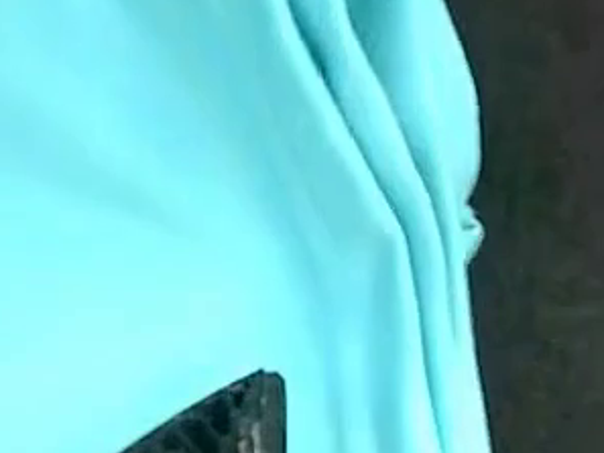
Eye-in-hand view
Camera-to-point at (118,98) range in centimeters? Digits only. 13.9
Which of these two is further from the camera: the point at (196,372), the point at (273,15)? point at (196,372)
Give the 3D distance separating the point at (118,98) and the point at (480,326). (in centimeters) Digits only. 7.4
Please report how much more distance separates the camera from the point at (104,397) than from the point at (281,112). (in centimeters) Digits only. 2.2
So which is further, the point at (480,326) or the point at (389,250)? point at (480,326)
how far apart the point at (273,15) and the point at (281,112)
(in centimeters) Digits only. 1.4
